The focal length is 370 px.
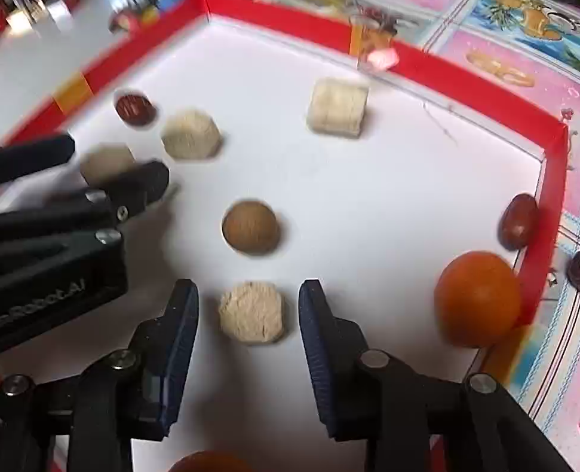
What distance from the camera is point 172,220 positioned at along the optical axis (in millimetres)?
159

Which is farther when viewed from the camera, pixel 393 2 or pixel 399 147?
pixel 393 2

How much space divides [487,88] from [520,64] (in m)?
0.093

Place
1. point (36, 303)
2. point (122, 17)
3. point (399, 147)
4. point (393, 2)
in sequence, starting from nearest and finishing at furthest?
point (36, 303) < point (399, 147) < point (393, 2) < point (122, 17)

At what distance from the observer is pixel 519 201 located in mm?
143

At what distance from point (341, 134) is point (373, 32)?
0.212 ft

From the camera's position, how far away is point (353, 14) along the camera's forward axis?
0.827ft

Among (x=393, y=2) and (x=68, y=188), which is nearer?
(x=68, y=188)

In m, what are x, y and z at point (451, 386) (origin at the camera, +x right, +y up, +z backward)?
(0.039, -0.037, -0.077)

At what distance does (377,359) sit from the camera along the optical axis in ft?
0.274

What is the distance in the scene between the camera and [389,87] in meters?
0.195

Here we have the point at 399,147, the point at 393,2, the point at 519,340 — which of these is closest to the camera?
the point at 519,340

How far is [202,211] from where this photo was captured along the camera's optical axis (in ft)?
0.527

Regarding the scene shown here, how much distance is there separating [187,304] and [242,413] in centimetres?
4.8

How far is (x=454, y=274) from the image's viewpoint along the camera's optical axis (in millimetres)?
117

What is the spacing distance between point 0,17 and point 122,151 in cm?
408.7

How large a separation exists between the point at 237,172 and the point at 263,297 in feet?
0.228

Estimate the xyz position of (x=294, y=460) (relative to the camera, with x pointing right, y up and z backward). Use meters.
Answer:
(0.004, -0.078, -0.111)

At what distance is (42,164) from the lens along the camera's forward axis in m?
0.156

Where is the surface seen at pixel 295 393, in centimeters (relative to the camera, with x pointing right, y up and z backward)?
(0.3, -5.6, -12.2)

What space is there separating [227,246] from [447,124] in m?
0.131

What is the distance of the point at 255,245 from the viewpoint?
13.8cm

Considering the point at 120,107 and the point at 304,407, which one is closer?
the point at 304,407
